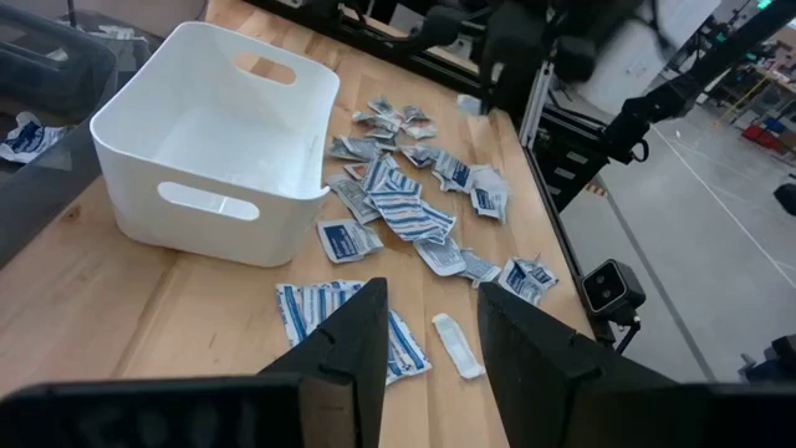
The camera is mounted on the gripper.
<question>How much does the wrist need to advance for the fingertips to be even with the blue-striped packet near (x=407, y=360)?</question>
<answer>Approx. 144 millimeters.</answer>
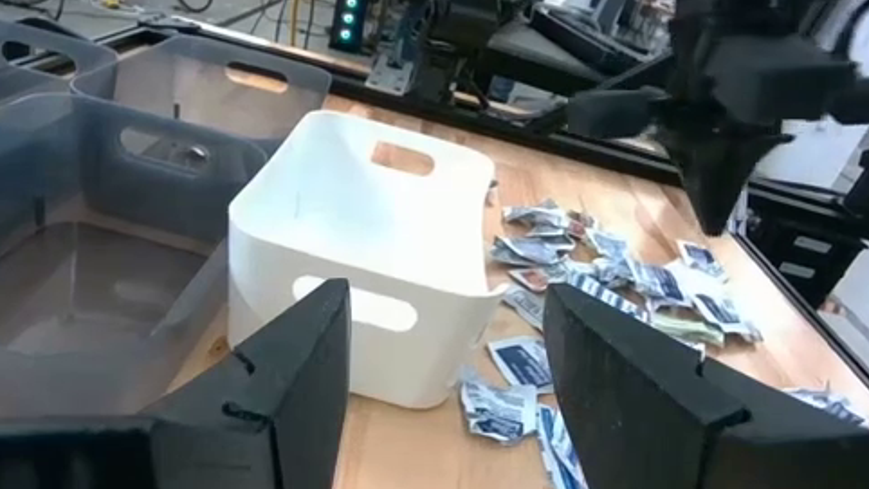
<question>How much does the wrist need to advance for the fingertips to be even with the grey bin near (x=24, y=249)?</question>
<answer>Approx. 236 millimeters.</answer>
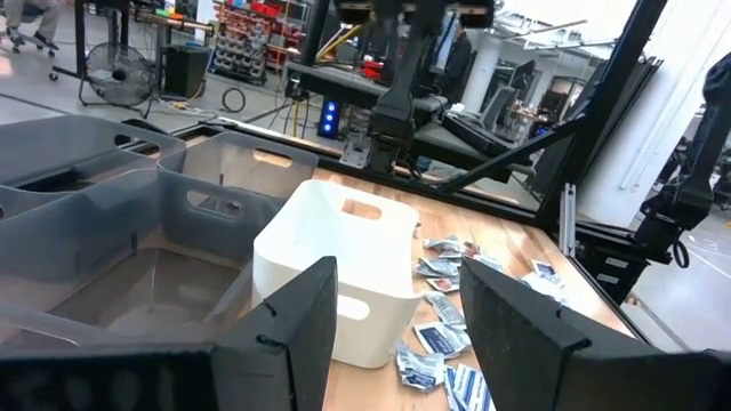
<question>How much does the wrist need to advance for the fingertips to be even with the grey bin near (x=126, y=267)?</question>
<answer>Approx. 228 millimeters.</answer>
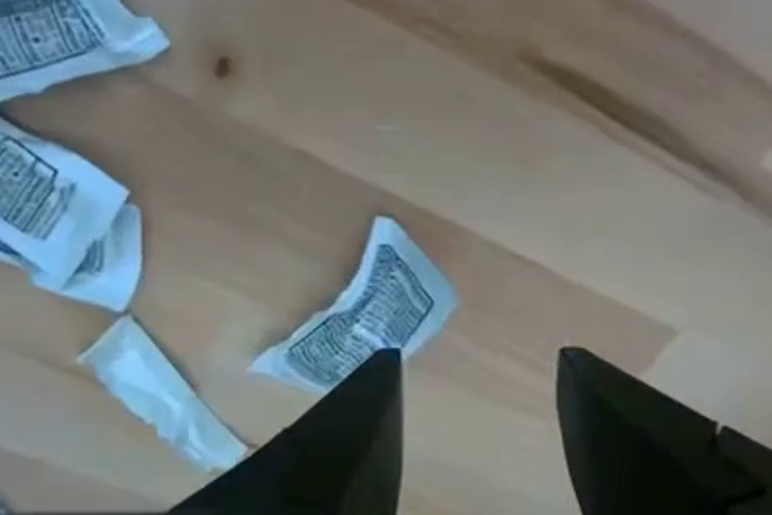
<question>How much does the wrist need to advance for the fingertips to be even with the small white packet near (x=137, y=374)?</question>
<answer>Approx. 54 millimeters.</answer>
